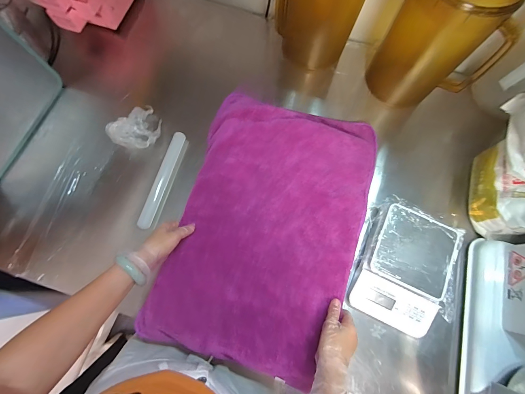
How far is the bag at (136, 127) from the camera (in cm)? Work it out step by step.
Edge pixels: (105, 127), (161, 127)
Actual span ≈ 12.5 cm
Span in the image = 161 - 105 = 56 px
Focal length ≈ 280 px
Depth = focal length · actual span / span in the image = 280 · 12.5 / 56 = 62.5 cm
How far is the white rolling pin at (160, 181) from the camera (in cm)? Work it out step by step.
Edge pixels: (184, 133), (144, 229)
Actual span ≈ 22.4 cm
Span in the image = √((184 - 144)² + (229 - 133)²) = 104 px
Depth = focal length · actual span / span in the image = 280 · 22.4 / 104 = 60.3 cm
